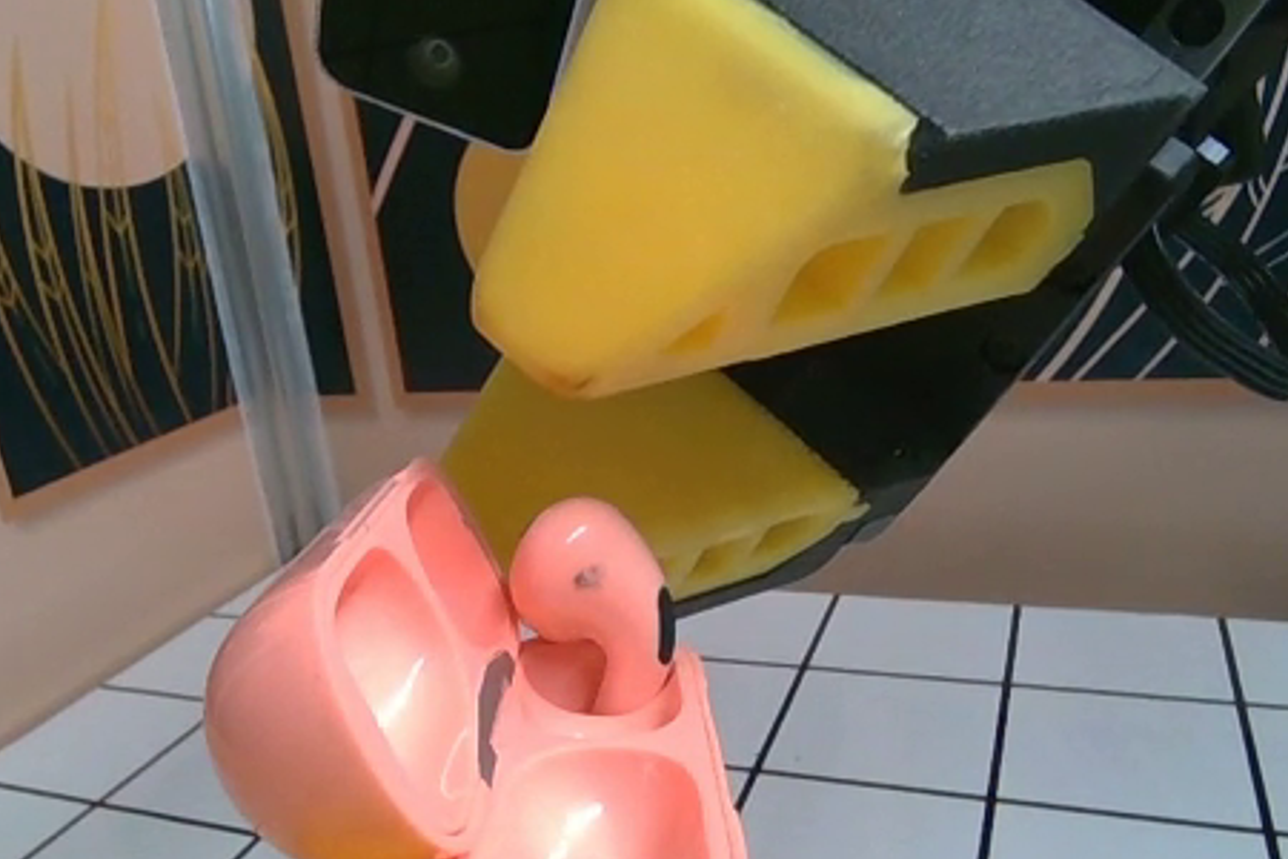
need width of the lid
A) 3.3 in
B) 0.8 in
C) 0.4 in
D) 1.7 in
Answer:
B
please estimate depth for the earbud
A) 1.7 in
B) 3.7 in
Answer:
B
